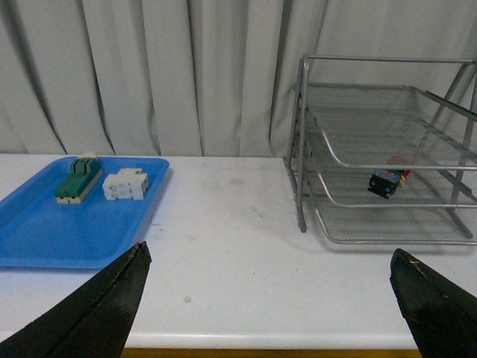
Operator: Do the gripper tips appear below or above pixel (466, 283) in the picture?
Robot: above
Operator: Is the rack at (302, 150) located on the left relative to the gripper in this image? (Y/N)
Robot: N
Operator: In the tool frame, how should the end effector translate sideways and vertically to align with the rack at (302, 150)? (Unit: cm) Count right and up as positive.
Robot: 10.2, -13.8
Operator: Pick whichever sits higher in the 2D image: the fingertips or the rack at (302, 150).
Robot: the rack at (302, 150)
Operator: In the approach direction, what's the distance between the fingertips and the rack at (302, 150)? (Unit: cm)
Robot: 39.5
